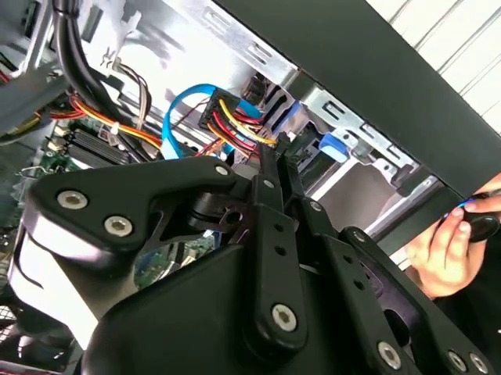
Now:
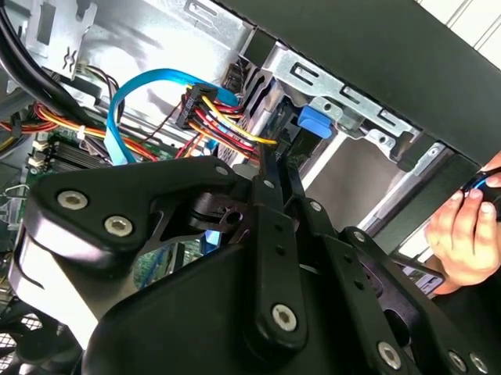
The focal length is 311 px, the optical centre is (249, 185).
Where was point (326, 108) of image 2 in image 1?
[344, 137]
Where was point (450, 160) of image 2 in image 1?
[440, 191]
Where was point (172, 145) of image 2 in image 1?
[185, 143]
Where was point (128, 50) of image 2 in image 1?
[156, 51]
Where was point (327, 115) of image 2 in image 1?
[344, 143]
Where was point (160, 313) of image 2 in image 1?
on the gripper
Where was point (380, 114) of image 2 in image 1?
[389, 148]
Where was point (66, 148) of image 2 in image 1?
[85, 135]
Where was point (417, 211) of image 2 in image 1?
[408, 230]
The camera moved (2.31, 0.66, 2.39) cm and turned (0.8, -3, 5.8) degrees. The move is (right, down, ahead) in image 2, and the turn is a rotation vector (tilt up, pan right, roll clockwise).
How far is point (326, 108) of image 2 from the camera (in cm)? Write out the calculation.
In image 1: (344, 137)
Lens distortion: small
Corrected for the turn = (344, 137) rotated by (-0.8, 3, -5.8) degrees = (357, 130)
Disparity in x = 357 - 326 = 31 px
Pixels from centre = 357 - 249 = 108 px
Depth = (focal length * move right - pixels from centre * move ahead) / disparity = (311 * 2.31 - 108 * 2.39) / 31 = (718.41 - 258.12) / 31 = 460.29 / 31 = 14.8 cm
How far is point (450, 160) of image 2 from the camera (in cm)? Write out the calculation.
In image 1: (440, 191)
Lens distortion: small
Corrected for the turn = (440, 191) rotated by (-0.8, 3, -5.8) degrees = (463, 175)
Disparity in y = 175 - 160 = 15 px
Pixels from centre = 175 - 185 = -10 px
Depth = (focal length * move down - pixels from centre * move ahead) / disparity = (311 * 0.66 - (-10) * 2.39) / 15 = (205.26 - (-23.9)) / 15 = 229.16 / 15 = 15.3 cm
